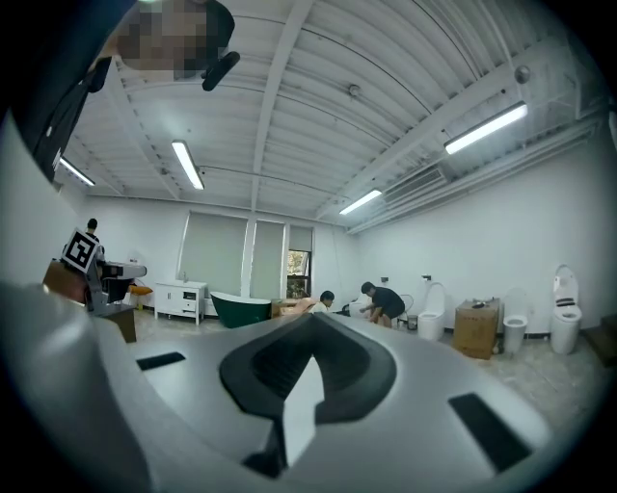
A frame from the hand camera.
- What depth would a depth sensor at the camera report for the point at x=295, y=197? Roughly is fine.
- I'd estimate 3.3 m.
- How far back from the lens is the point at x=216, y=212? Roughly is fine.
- 3.3 m or so.
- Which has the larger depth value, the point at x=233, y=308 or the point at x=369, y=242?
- I think the point at x=369, y=242.
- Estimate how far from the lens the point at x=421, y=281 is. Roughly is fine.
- 2.6 m from the camera.
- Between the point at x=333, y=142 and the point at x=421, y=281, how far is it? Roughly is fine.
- It's about 3.1 m.
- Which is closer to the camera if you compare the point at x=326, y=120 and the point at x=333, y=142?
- The point at x=326, y=120 sits closer.
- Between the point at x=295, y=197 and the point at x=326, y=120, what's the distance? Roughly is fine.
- It's about 2.0 m.
